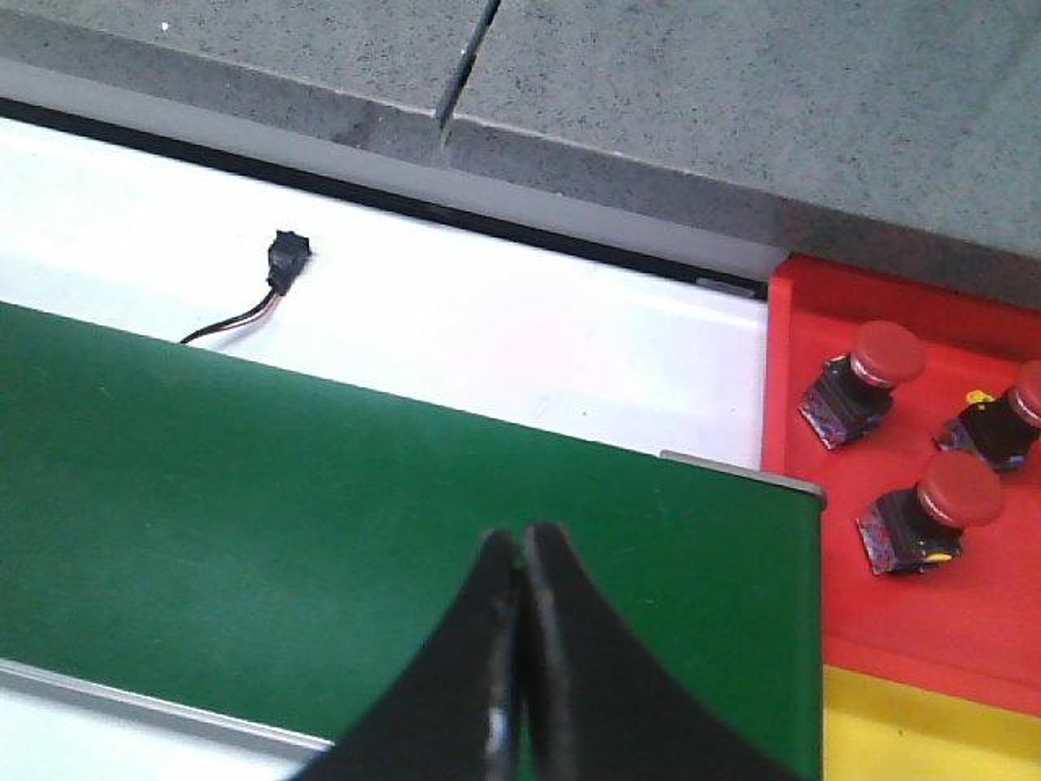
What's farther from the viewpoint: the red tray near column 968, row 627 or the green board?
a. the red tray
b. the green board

a

